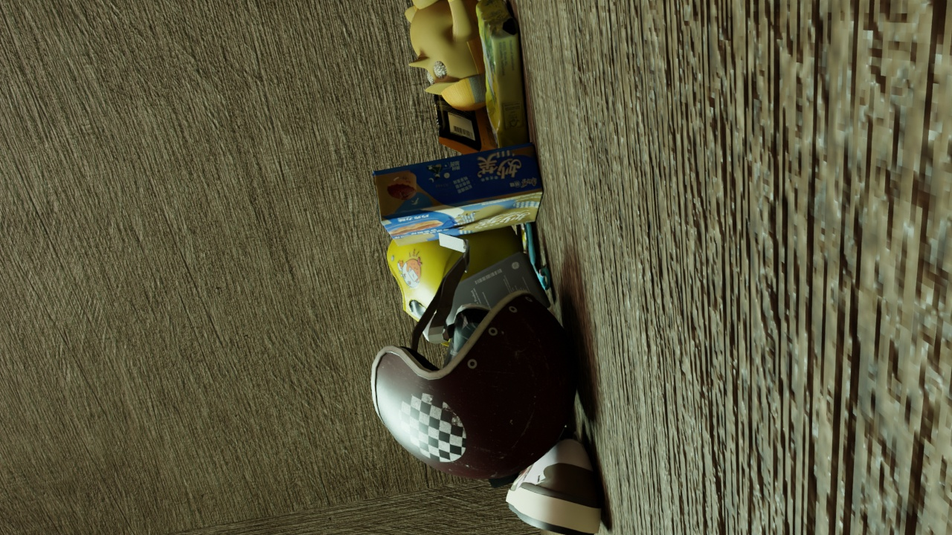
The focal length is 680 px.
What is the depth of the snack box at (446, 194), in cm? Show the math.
Edge pixels: (379, 210), (540, 180)
Real size ≈ 21.9 cm
Size in the image = √((540 - 379)² + (210 - 180)²) = 164 px
Distance = focal length · real size / size in the image = 680 · 21.9 / 164 = 90.8 cm
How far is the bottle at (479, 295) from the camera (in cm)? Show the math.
Edge pixels: (423, 332), (546, 293)
Real size ≈ 17.7 cm
Size in the image = √((546 - 423)² + (332 - 293)²) = 129 px
Distance = focal length · real size / size in the image = 680 · 17.7 / 129 = 93.3 cm
